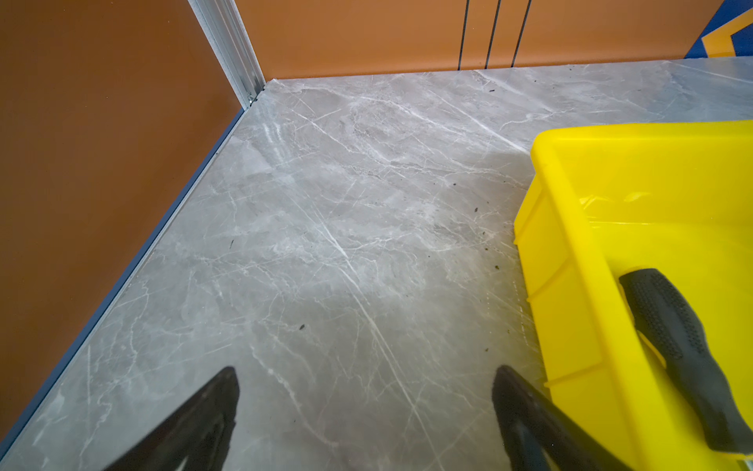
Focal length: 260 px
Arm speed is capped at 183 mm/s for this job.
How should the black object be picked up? Grip it firmly around its middle and lift it straight up so it clears the sides.
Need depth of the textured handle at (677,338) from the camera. The textured handle at (677,338) sits about 0.134 m away.
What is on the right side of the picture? A yellow plastic bin
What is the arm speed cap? The arm speed is capped at 183 mm/s.
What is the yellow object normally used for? Holding and storing items
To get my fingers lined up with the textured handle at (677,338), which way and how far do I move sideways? Just about 0.159 m to the right.
